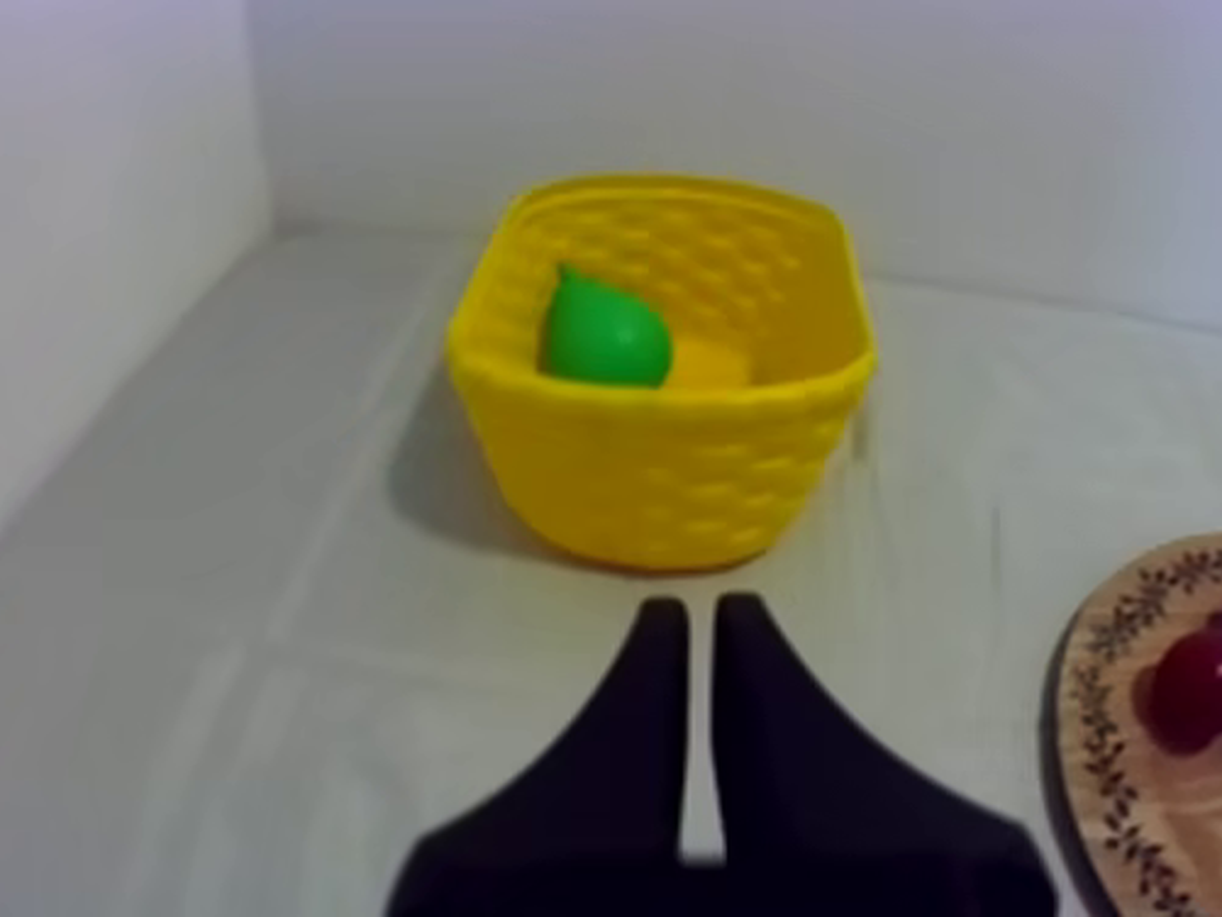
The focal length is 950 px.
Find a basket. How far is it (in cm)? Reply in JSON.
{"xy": [674, 464], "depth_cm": 39.7}
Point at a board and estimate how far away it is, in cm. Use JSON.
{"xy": [1186, 803], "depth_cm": 35.7}
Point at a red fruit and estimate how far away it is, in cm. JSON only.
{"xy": [1201, 688], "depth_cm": 36.6}
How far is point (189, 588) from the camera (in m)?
0.429
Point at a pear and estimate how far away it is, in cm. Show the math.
Location: (603, 332)
Endpoints: (546, 316), (672, 348)
Apparent size = sqrt((672 - 546)^2 + (348 - 316)^2) = 130 px
Physical size: about 7.4 cm
Distance = focal length * physical size / apparent size = 950 * 7.4 / 130 = 54.1 cm
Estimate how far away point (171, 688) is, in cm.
38.3
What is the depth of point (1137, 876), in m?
0.324
